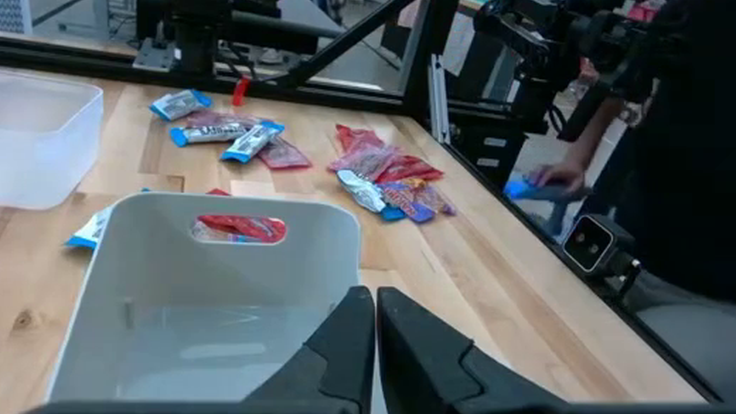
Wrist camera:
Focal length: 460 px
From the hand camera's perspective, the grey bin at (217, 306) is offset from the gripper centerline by 9.6 centimetres down.
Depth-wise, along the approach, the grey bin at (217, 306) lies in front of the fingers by 16.5 centimetres.
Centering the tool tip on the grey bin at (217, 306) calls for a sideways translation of 8.6 centimetres left.
